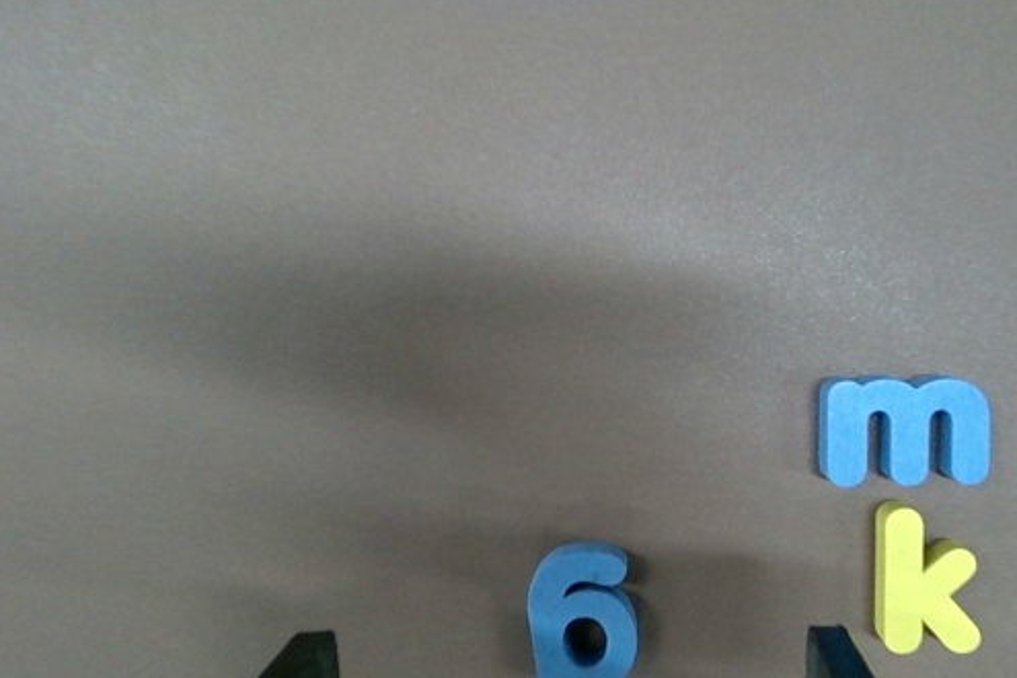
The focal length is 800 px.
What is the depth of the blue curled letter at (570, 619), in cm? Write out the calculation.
Physical size: about 2.3 cm
Edge pixels: (531, 625), (633, 610)
Size in pixels = sqrt((633 - 531)^2 + (625 - 610)^2) = 103 px
Distance = focal length * physical size / size in pixels = 800 * 2.3 / 103 = 17.9 cm
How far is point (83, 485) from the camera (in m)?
0.180
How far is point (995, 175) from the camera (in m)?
0.177
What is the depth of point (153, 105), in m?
0.175
